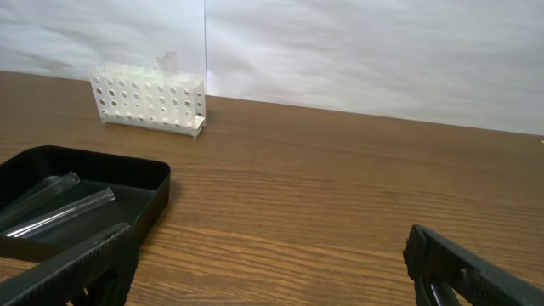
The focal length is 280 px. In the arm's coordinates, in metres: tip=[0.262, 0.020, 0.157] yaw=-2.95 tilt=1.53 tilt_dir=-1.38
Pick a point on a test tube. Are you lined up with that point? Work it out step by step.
Test tube: pixel (59, 216)
Spot straight below the gripper: below the image
Gap right in the image ≈ -0.231 m
Gap up in the image ≈ 0.159 m
Image right, in the arm's axes = (cos(yaw), sin(yaw)) = (cos(-2.95), sin(-2.95)) = (-0.982, -0.190)
Image up, in the arm's axes = (-sin(yaw), cos(yaw)) = (0.190, -0.982)
Move = gap right · image right + gap up · image up = -0.231 · (-0.982, -0.190) + 0.159 · (0.190, -0.982) = (0.257, -0.112) m
New position = tip + move = (0.262, 0.020) + (0.257, -0.112) = (0.519, -0.092) m
Distance to move = √(0.257² + (-0.112)²) = 0.280 m
Lined up (within 0.02 m)? 0.280 ≥ 0.02, so no
